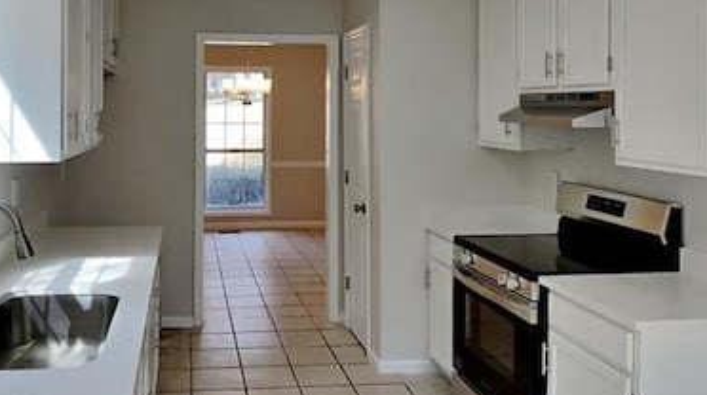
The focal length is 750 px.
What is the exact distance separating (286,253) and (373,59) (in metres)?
4.16

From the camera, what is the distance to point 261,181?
10129mm

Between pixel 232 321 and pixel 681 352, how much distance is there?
11.3 ft

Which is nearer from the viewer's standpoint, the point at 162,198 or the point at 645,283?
the point at 645,283

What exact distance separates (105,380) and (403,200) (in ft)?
9.36

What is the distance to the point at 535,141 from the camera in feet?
13.1

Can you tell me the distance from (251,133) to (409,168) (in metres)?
5.92

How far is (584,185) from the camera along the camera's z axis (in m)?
3.93

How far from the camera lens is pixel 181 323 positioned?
514cm

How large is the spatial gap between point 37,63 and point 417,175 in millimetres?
2439

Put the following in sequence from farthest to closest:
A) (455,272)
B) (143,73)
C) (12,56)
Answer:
1. (143,73)
2. (455,272)
3. (12,56)

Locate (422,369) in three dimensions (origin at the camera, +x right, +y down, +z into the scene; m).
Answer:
(0.39, 0.99, 4.49)

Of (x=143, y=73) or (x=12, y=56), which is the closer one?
(x=12, y=56)

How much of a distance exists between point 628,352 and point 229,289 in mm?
4370

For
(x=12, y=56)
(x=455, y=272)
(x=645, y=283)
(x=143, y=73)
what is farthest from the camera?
(x=143, y=73)

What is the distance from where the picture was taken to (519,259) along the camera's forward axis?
3.35 m

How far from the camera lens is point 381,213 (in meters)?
4.41

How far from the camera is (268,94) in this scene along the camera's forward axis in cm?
990

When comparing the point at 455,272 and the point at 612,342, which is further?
the point at 455,272

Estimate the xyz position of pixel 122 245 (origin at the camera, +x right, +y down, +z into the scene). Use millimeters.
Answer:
(-1133, 240, 3580)

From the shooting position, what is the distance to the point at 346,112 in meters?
5.15

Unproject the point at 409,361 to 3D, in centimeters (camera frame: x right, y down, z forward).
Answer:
(31, 95, 449)

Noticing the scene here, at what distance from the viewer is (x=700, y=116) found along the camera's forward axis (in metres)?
2.75
